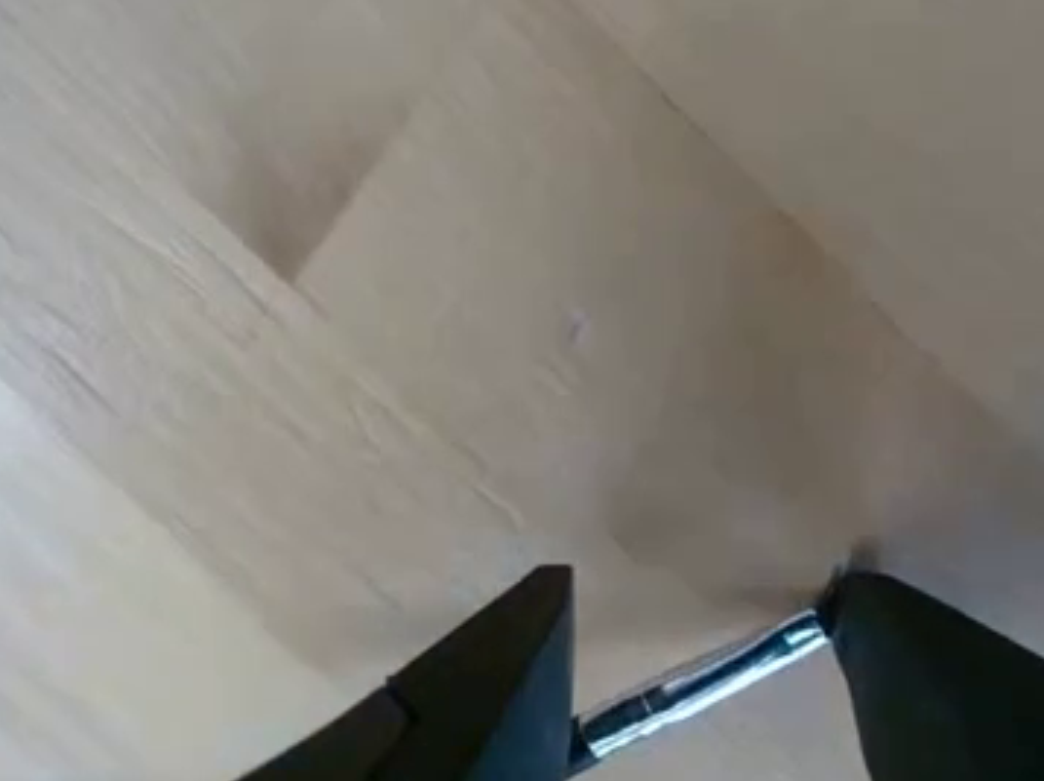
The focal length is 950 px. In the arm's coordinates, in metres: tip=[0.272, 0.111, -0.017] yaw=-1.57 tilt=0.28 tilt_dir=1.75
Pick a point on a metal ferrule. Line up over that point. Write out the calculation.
Metal ferrule: pixel (697, 680)
Spot straight below the gripper: (725, 607)
Error right in the image ≈ -0.002 m
Error up in the image ≈ -0.008 m
Image right, in the arm's axes = (cos(yaw), sin(yaw)) = (cos(-1.57), sin(-1.57)) = (0.001, -1.000)
Image up, in the arm's axes = (-sin(yaw), cos(yaw)) = (1.000, 0.001)
Move = error right * image right + error up * image up = -0.002 * (0.001, -1.000) + (-0.008) * (1.000, 0.001) = (-0.008, 0.002) m
Target = tip + move = (0.272, 0.111) + (-0.008, 0.002) = (0.264, 0.113) m
Distance to move = sqrt((-0.008)^2 + 0.002^2) = 0.008 m
Lined up before moving (within 0.02 m)? 0.008 < 0.02, so yes
